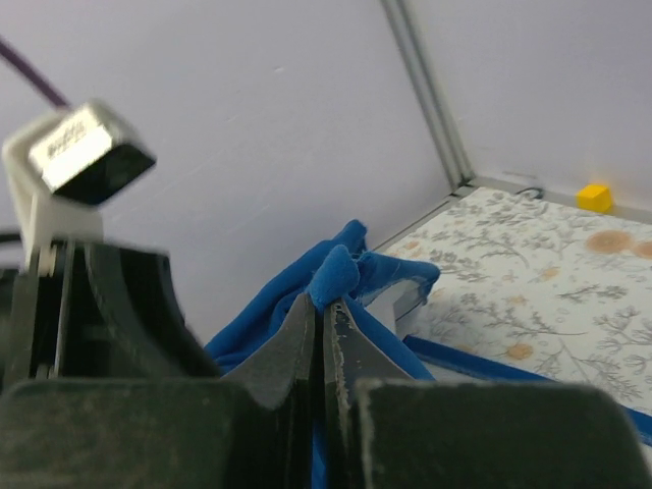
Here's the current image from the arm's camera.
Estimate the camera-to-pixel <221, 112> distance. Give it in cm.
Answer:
59.7 cm
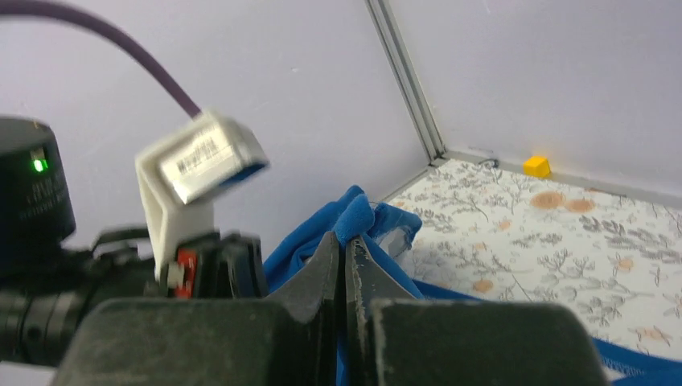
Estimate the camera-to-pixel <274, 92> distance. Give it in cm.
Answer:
61.3 cm
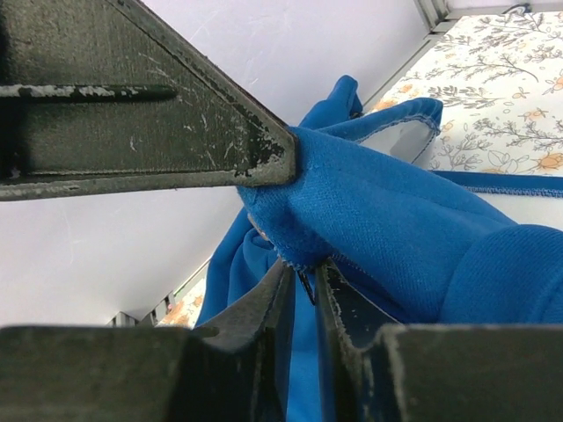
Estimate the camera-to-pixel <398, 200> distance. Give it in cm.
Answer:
10.3 cm
